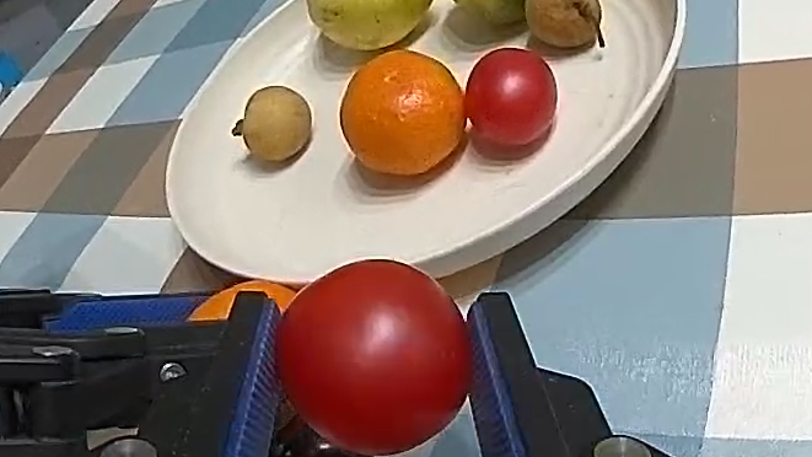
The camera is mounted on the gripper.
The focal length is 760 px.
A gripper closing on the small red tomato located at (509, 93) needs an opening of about 2.9 centimeters.
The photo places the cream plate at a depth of 26.2 centimeters.
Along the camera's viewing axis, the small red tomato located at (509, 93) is 22.8 centimeters out.
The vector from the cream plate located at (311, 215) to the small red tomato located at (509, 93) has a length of 8.2 centimeters.
